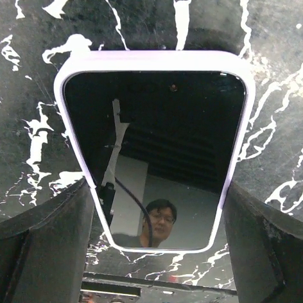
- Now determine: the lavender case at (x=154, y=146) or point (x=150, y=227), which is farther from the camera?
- Point (x=150, y=227)
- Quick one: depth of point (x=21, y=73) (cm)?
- Approximately 10.5 cm
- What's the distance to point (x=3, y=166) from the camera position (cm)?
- Approximately 14.5 cm
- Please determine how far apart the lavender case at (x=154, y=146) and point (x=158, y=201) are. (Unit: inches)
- Approximately 1.6 in
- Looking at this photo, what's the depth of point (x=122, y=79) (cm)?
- Approximately 9.3 cm
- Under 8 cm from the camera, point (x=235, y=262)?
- Nope
